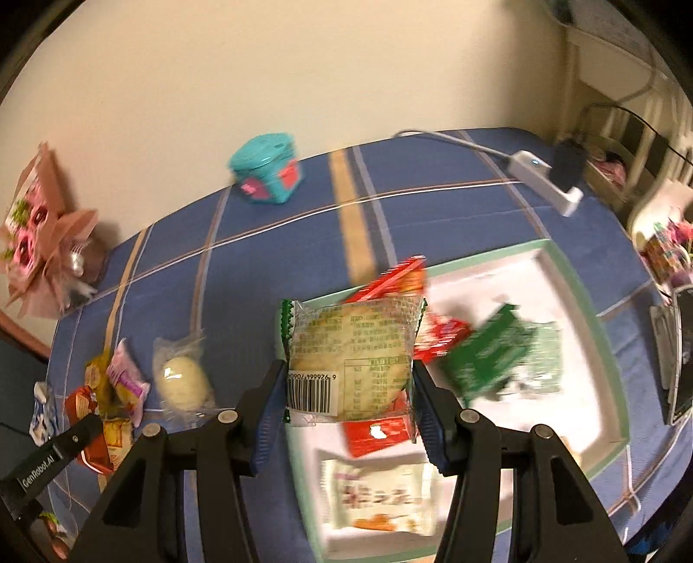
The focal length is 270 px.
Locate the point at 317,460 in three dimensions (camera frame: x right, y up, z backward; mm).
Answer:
(-24, -138, -194)

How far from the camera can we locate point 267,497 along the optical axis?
183 mm

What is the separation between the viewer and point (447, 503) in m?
0.155

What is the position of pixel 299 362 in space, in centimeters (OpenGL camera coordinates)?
(-1.9, -2.7, -10.8)

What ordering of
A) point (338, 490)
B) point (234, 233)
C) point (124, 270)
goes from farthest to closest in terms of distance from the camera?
point (124, 270) > point (234, 233) > point (338, 490)

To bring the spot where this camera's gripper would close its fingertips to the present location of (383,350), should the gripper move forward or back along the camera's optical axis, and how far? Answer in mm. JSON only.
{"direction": "back", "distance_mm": 28}

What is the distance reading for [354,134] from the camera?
0.389 metres

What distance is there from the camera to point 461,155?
0.345m

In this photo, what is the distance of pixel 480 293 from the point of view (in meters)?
0.236

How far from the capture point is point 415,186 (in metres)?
0.322

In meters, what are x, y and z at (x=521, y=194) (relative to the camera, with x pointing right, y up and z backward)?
(0.242, 0.142, -0.287)

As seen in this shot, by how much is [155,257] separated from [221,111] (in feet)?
0.886

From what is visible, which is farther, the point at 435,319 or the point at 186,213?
the point at 186,213

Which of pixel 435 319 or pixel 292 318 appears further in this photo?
pixel 435 319

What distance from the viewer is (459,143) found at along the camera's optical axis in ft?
1.186

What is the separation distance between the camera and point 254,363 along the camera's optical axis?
25.0 centimetres

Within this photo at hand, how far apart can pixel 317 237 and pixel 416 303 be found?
22.2cm

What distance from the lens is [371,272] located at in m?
0.272

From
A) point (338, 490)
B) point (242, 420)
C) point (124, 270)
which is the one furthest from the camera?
point (124, 270)

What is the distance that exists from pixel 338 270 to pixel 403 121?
1.005 ft

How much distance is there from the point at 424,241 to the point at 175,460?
0.925 ft

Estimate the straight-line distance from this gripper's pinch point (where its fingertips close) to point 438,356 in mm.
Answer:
108

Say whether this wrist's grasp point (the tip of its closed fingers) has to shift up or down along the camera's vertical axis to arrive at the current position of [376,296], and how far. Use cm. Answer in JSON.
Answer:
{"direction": "up", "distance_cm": 3.7}

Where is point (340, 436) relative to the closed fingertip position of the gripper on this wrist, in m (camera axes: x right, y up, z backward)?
(-0.005, -0.080, -0.073)

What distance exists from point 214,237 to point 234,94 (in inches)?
9.13

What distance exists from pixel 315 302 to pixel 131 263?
429mm
